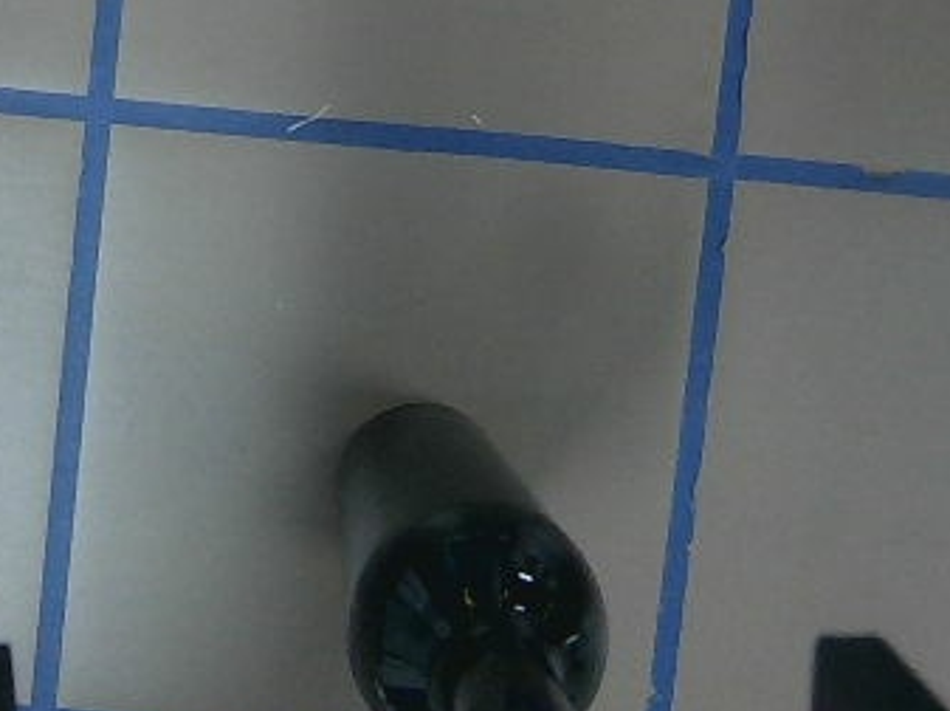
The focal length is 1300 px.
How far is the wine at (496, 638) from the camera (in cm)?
34.8
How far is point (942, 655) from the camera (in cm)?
51.5
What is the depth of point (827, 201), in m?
0.505
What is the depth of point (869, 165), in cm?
50.5
